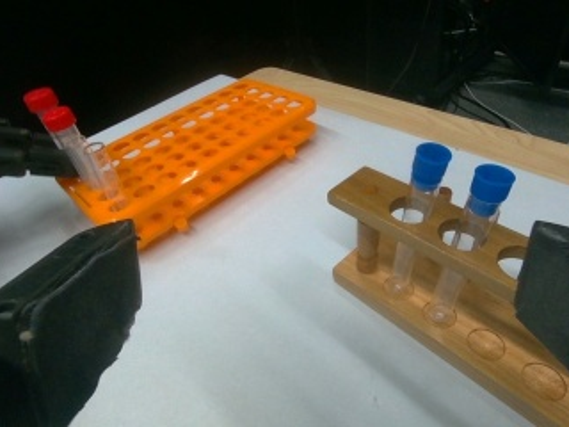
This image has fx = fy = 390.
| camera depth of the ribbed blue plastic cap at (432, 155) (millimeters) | 176 |
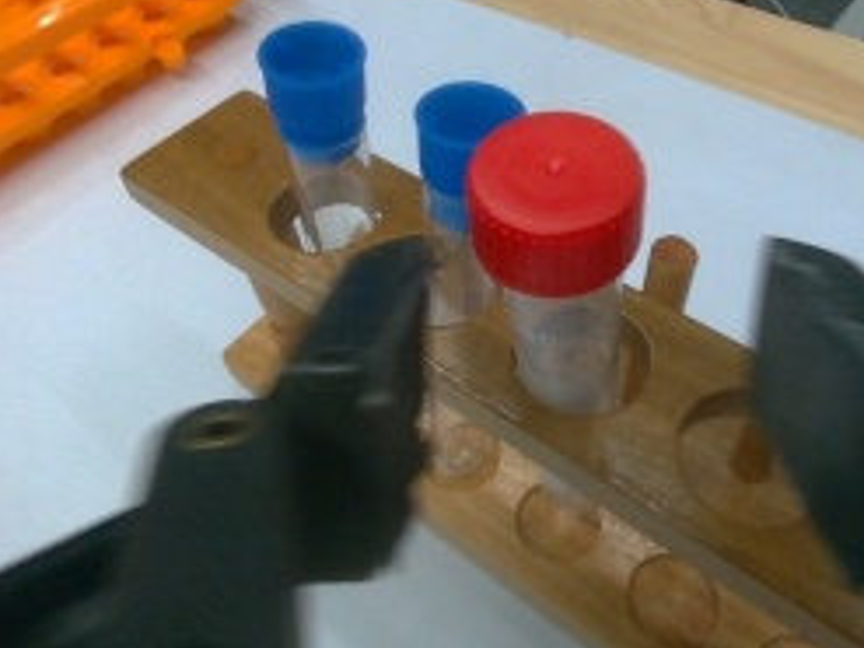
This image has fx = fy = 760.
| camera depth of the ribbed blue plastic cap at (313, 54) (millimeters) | 119 |
